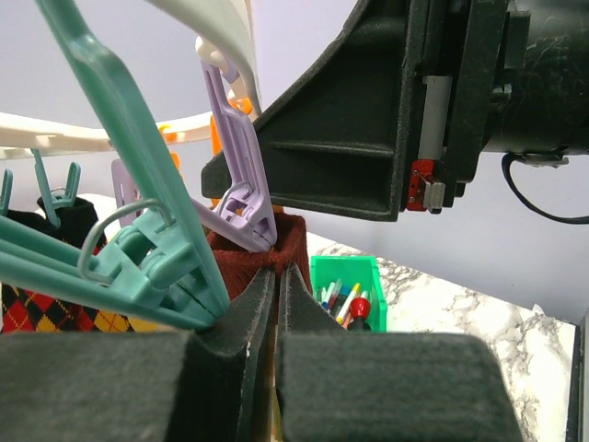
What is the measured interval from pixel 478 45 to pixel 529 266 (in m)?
0.701

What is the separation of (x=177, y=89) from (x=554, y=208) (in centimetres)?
72.8

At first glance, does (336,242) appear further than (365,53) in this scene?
Yes

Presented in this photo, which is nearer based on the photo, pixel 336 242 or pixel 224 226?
pixel 224 226

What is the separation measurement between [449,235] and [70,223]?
2.194ft

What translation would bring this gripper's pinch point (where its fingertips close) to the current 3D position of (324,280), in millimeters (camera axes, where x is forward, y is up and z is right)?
(536, -85, 58)

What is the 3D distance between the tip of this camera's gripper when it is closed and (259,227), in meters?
0.025

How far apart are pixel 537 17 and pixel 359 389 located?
0.136 metres

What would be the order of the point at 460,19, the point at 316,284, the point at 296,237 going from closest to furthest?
the point at 460,19 < the point at 296,237 < the point at 316,284

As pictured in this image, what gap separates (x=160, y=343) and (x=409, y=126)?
0.353 feet

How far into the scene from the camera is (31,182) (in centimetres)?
51.1

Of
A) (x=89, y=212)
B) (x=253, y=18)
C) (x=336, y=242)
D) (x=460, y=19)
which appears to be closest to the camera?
(x=460, y=19)

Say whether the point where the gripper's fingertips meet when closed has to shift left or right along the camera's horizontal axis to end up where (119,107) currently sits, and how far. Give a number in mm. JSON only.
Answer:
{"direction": "left", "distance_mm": 20}

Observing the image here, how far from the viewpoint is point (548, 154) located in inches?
5.43

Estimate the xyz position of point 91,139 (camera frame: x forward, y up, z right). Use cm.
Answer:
(27.0, 6.5, -15.6)

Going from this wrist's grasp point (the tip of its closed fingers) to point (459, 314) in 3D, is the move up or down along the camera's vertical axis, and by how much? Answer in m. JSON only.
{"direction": "down", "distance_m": 0.142}

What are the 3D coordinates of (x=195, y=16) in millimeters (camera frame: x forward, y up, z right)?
(71, 41, -20)

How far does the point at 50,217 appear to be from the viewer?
29.4cm

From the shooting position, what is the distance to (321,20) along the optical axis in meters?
0.705

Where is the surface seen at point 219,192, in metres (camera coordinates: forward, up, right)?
(0.150, 0.014, -0.032)

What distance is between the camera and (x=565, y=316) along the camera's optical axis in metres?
0.670

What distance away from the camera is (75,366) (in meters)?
0.031

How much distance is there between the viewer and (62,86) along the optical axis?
63.4 cm

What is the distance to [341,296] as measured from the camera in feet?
2.181

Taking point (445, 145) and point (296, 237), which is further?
point (296, 237)

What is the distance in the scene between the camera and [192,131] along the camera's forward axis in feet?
0.814

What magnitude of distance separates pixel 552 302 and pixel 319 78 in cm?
75.0
